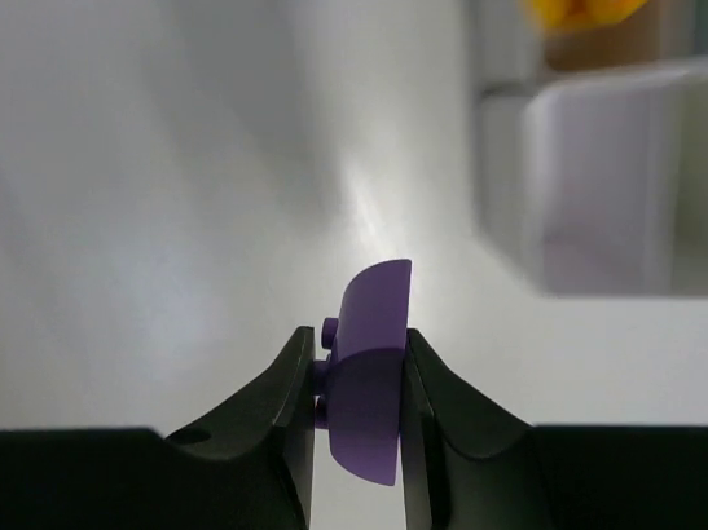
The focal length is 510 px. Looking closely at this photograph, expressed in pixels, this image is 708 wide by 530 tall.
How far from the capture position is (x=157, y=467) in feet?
0.13

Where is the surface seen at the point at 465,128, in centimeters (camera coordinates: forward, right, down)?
(27.8, 6.1, -7.5)

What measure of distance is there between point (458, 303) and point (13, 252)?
0.25 m

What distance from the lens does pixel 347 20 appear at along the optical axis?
0.839 feet

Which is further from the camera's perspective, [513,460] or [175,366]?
[175,366]

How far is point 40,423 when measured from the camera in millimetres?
311

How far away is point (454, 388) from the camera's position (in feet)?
0.31

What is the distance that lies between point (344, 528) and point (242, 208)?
0.24m

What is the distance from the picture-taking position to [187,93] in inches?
10.24

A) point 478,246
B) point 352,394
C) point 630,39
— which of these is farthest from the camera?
point 478,246

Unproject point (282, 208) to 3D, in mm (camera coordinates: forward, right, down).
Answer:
(283, -39, -31)

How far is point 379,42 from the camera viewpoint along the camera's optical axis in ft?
0.85

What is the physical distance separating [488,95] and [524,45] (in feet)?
0.18

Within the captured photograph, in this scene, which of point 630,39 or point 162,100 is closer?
point 630,39

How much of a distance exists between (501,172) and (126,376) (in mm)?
244

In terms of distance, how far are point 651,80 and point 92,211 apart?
271mm

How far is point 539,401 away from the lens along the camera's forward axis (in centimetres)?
33.9

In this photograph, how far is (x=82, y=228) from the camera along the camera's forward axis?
27.7cm

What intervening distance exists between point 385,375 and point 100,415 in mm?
258

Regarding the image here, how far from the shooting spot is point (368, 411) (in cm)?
12.9

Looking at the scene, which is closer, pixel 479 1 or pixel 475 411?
pixel 475 411

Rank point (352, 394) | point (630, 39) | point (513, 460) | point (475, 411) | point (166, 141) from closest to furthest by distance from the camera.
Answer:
point (513, 460) → point (475, 411) → point (352, 394) → point (630, 39) → point (166, 141)

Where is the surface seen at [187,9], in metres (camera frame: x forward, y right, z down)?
(0.248, -0.082, -0.125)
